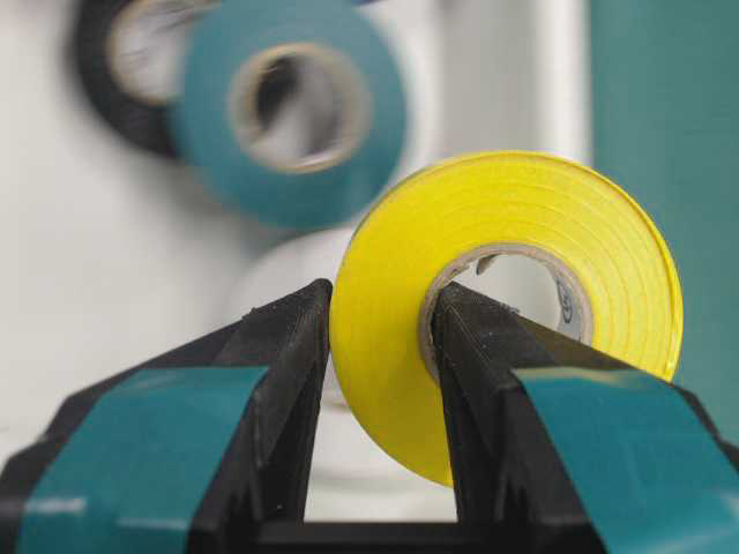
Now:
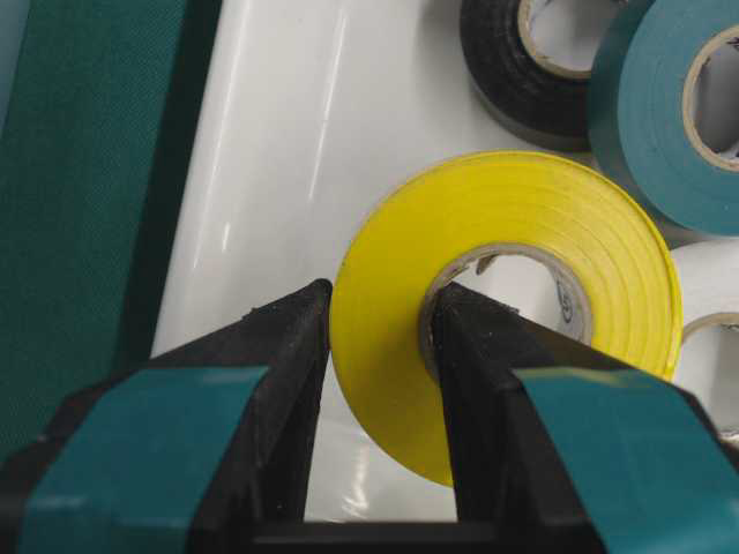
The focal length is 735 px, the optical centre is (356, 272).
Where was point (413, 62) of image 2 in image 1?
[56, 102]
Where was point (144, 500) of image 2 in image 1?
on the gripper
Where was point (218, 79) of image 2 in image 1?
out of view
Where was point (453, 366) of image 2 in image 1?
on the gripper
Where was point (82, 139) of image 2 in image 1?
out of view
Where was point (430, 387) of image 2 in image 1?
moved
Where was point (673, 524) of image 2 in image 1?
on the gripper
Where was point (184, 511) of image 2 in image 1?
on the gripper
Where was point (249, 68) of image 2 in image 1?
out of view
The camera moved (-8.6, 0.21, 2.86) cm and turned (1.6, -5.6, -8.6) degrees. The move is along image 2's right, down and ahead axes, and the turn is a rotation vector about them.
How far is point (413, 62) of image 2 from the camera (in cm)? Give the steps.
In image 1: (56, 102)
Lens distortion: small
With the camera's turn undone = (56, 102) rotated by (-1.6, 5.6, 8.6) degrees = (164, 93)
Shift in x = 164 - 413 = -249 px
Pixels from centre = 164 - 356 = -192 px
Depth = (focal length * move right - pixels from centre * move ahead) / shift = (735 * (-8.6) - (-192) * 2.86) / (-249) = (-6321 - (-549.12)) / (-249) = -5771.88 / (-249) = 23.2 cm
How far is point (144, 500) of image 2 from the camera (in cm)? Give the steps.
In image 1: it moves with the camera, so can't triangulate
Depth by eye ~ 6.4 cm
